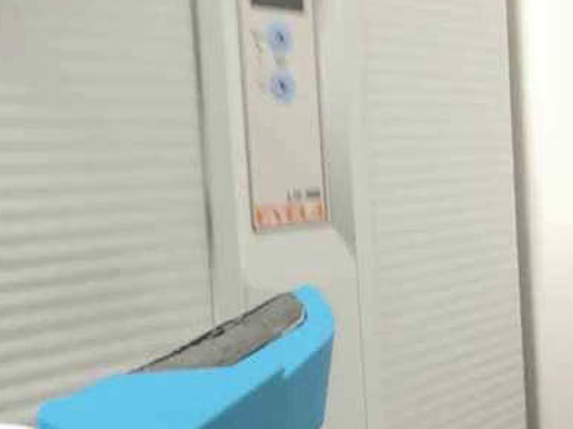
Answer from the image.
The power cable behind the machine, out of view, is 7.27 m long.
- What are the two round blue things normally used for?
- They look like buttons, which are normally pressed to operate a machine.
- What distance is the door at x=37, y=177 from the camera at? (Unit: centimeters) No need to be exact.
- 13 cm.
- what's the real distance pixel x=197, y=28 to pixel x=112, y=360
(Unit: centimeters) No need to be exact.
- 8 cm.
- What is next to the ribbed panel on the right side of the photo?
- A smooth pale vertical strip with a control panel on it is next to the ribbed panel.
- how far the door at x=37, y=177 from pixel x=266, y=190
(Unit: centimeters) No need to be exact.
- 5 cm.
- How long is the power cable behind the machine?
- The power cable is 7.27 m long.
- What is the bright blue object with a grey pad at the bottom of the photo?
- It looks like a finger of the gripper.
